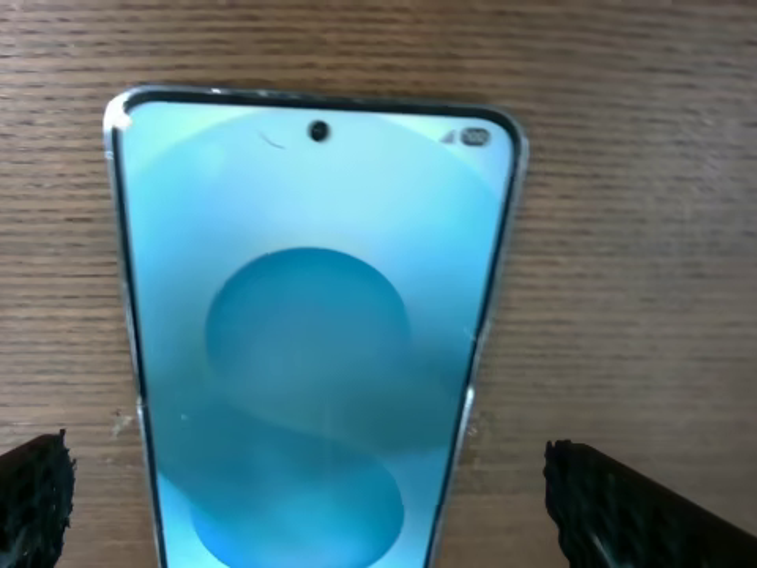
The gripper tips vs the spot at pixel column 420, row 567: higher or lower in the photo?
Higher.
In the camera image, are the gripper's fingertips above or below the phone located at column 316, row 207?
Below.
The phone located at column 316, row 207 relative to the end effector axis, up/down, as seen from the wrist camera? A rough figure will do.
Up: 0.04 m.
